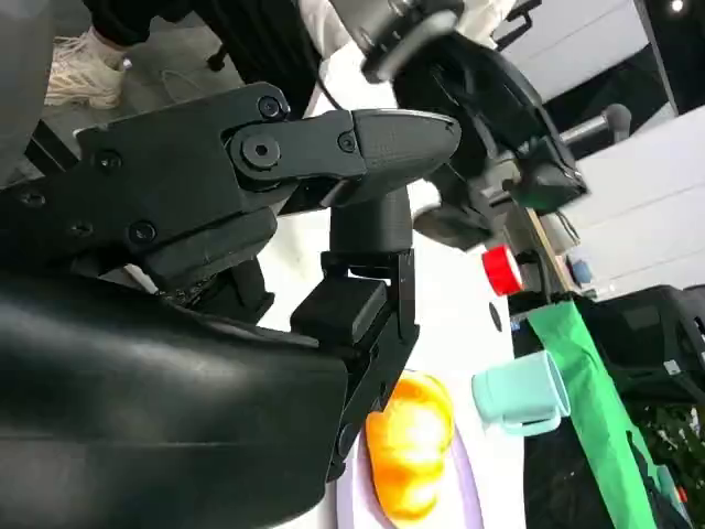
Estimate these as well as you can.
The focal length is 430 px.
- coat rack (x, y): coat rack not visible
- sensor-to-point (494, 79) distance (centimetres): 21.2
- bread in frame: Y
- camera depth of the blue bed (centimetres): not in view
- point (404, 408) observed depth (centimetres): 31.2
